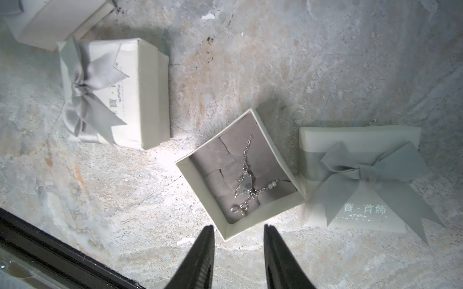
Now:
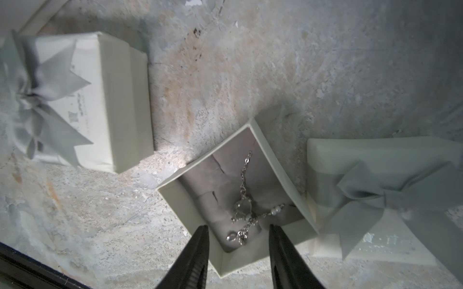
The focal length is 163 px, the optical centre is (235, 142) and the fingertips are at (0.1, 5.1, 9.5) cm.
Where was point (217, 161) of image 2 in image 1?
[224, 143]
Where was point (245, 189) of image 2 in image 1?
[247, 166]
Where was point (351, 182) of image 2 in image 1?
[332, 158]
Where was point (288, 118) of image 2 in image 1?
[283, 110]
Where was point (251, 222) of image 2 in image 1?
[251, 196]
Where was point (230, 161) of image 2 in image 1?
[234, 143]
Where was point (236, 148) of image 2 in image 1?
[240, 132]
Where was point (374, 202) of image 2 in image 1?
[351, 174]
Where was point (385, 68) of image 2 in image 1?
[361, 69]
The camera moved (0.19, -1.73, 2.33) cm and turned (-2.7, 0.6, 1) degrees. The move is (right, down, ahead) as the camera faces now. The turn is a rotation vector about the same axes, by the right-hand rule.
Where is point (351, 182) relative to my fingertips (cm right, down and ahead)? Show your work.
Same point in image 1: (332, 158)
Lens distortion: small
Without the rotation = (332, 158) rotated by (2.7, -0.6, -1) degrees = (330, 149)
Disparity in y = 149 - 182 = -33 px
Pixels from centre = 149 - 142 = 7 px
Depth = (focal length * move down - pixels from centre * move ahead) / disparity = (163 * (-1.73) - 7 * 2.33) / (-33) = (-281.99 - 16.31) / (-33) = -298.3 / (-33) = 9.0 cm
Right of the camera ≈ 6.4 cm
Down from the camera ≈ 2.0 cm
Offset = (right, down, depth) - fingertips = (6.4, 2.0, 9.0) - (0.1, 5.1, 9.5) = (6.3, -3.1, -0.5) cm
Would closing now pinch that exact spot? no
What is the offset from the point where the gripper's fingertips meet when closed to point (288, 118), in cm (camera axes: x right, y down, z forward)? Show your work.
Same point in image 1: (283, 110)
Lens distortion: small
Without the rotation = (283, 110) rotated by (2.7, -0.6, -1) degrees = (281, 101)
Disparity in y = 101 - 118 = -17 px
Pixels from centre = 101 - 142 = -41 px
Depth = (focal length * move down - pixels from centre * move ahead) / disparity = (163 * (-1.73) - (-41) * 2.33) / (-17) = (-281.99 - (-95.53)) / (-17) = -186.46 / (-17) = 11.0 cm
Right of the camera = (x - centre x) * depth / focal length = (288 - 235) * 11.0 / 163 = 3.6 cm
Down from the camera = (y - centre y) * depth / focal length = (118 - 142) * 11.0 / 163 = -1.6 cm
Offset = (right, down, depth) - fingertips = (3.6, -1.6, 11.0) - (0.1, 5.1, 9.5) = (3.5, -6.7, 1.5) cm
Would closing now pinch that exact spot? no
